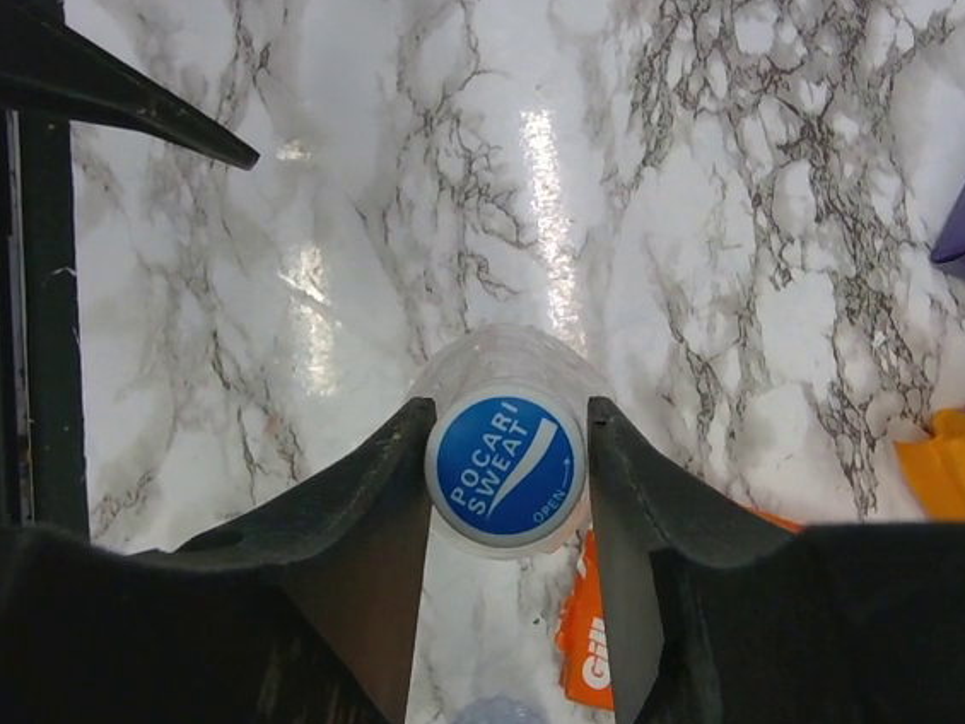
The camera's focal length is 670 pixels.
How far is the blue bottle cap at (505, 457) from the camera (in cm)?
12.7
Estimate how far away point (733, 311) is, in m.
0.340
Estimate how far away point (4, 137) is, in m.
0.340
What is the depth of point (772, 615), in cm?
3.9
